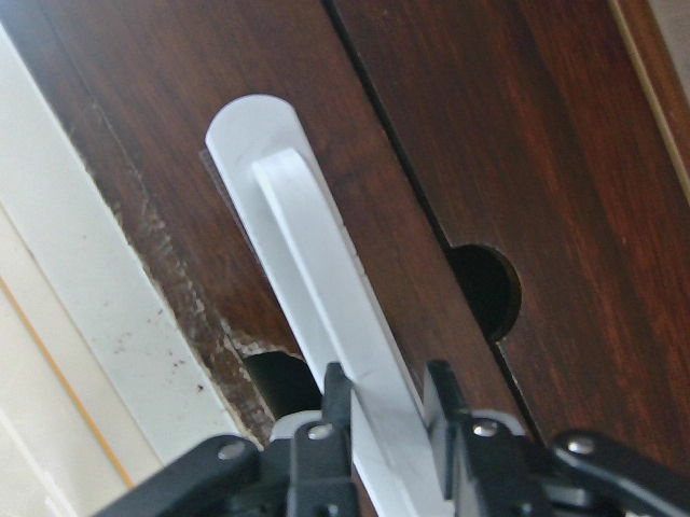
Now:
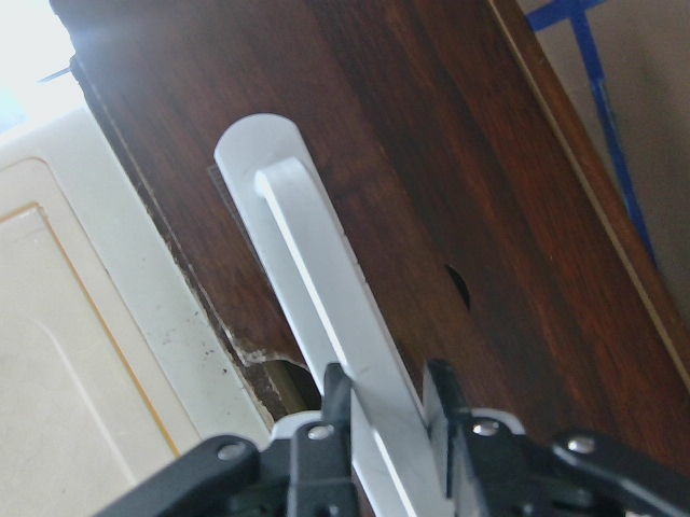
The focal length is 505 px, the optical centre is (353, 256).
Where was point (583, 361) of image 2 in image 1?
[652, 369]
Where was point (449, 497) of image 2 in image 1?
moved
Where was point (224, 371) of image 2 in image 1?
[200, 388]
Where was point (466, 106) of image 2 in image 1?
[529, 33]
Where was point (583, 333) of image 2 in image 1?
[655, 335]
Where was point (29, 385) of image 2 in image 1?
out of view
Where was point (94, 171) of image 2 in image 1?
[6, 108]
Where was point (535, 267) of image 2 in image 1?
[603, 253]
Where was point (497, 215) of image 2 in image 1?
[561, 185]
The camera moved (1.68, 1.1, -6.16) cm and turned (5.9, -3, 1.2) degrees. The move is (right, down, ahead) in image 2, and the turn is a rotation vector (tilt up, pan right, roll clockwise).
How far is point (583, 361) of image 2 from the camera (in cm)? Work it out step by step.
Match in image 1: (652, 369)
Lens distortion: small
With the camera's turn undone = (652, 369) rotated by (-5.9, 3, -1.2) degrees = (701, 423)
Parallax in x = 701 - 583 = 118 px
Pixels from centre = 701 - 353 = 348 px
Depth = (focal length * move right - pixels from centre * move ahead) / parallax = (505 * 1.68 - 348 * (-6.16)) / 118 = (848.4 - (-2143.68)) / 118 = 2992.08 / 118 = 25.4 cm
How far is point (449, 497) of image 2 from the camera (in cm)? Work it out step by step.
Match in image 1: it moved, so can't triangulate
Depth ≈ 13.0 cm
